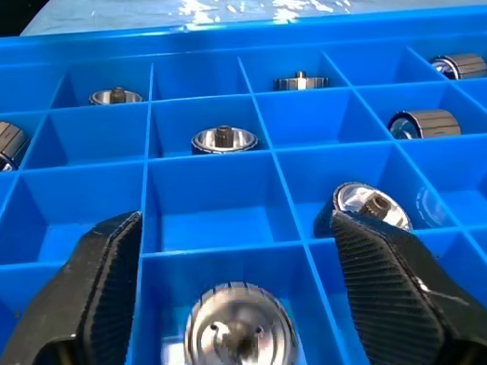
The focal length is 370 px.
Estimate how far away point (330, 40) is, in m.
0.222
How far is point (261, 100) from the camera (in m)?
0.190
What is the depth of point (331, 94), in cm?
19.2
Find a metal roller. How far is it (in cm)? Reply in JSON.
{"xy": [240, 343], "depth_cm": 11.1}
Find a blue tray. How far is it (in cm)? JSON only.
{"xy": [207, 211], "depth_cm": 17.8}
